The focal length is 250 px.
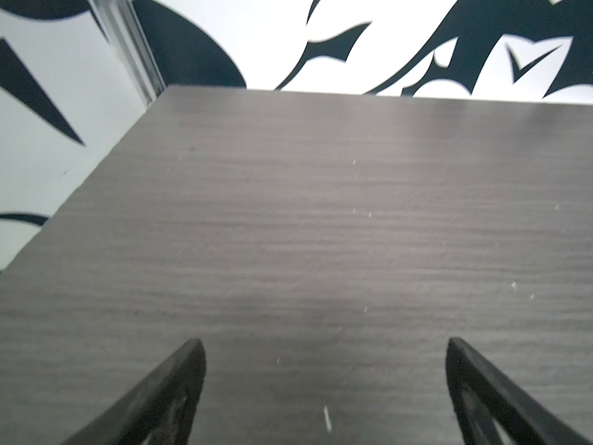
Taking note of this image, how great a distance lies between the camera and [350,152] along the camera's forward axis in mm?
285

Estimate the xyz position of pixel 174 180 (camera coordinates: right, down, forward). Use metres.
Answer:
(-0.123, -0.041, 0.270)

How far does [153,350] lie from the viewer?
0.169 metres

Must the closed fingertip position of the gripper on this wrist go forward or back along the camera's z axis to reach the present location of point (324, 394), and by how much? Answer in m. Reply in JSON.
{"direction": "forward", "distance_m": 0.051}

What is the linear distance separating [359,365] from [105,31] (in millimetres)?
502

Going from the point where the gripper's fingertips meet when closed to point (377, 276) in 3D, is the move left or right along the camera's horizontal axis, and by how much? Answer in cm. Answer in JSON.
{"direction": "right", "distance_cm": 5.5}

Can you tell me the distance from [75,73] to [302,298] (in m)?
0.391

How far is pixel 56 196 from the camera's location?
0.321m

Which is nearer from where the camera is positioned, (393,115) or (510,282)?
(510,282)

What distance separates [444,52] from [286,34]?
0.246m

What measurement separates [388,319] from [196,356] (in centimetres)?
12.4

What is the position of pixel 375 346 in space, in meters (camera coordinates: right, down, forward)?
(0.052, 0.075, 0.159)

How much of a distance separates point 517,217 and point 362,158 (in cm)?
16.0

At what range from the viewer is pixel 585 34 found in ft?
1.031

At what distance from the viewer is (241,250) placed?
211 mm

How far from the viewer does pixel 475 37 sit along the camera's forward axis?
33.8 centimetres

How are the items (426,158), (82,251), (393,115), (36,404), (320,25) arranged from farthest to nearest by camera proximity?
1. (320,25)
2. (393,115)
3. (426,158)
4. (82,251)
5. (36,404)

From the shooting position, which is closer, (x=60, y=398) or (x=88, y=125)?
(x=60, y=398)

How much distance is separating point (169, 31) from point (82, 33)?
105 mm

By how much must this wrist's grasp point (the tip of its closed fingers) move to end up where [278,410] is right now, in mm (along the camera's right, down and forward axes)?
(-19, 50, 49)

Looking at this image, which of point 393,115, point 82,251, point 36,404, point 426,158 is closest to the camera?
point 36,404

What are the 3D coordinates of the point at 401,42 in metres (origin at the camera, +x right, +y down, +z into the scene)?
(0.162, -0.259, 0.357)

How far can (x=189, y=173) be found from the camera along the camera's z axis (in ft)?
0.907

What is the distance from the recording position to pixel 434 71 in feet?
1.235

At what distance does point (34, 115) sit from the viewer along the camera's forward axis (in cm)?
29.8

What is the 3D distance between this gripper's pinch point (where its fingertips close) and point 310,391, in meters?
0.069
